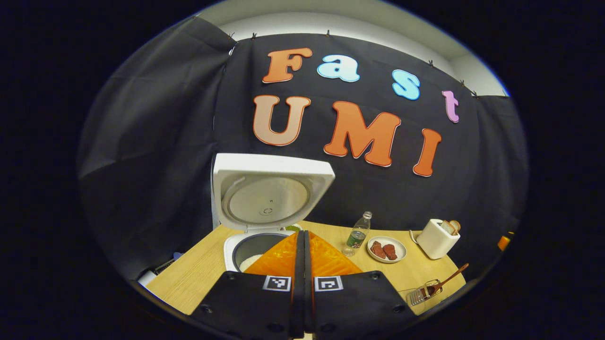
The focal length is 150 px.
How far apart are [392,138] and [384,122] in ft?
0.337

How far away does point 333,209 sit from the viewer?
0.793 metres

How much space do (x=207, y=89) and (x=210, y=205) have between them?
2.848 feet

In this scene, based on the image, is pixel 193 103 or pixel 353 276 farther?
pixel 193 103

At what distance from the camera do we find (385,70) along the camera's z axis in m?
0.567

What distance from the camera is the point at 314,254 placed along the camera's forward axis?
0.099 meters

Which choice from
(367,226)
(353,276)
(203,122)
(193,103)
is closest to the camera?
(353,276)

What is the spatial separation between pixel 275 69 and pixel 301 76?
17.3 cm

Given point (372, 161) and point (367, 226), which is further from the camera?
point (372, 161)

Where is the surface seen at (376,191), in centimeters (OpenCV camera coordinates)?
(40.1, 12.5, 73.1)

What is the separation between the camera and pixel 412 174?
67.2 centimetres

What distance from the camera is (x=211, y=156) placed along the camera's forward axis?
85.7 cm

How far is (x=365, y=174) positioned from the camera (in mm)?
723

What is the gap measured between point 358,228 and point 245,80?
1.043 m

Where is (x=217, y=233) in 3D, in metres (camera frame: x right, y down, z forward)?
(-0.350, 0.294, 0.508)

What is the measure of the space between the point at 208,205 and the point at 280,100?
89.1 centimetres

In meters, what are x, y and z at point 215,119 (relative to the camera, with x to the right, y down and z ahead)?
(-0.541, -0.371, 0.792)

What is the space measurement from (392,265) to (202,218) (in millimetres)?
1108

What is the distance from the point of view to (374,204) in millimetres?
746

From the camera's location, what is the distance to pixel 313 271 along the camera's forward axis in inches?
3.02

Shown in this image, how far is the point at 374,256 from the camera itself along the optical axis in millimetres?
465

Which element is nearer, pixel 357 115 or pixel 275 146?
pixel 357 115

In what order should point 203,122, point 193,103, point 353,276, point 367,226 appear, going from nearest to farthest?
point 353,276, point 367,226, point 193,103, point 203,122
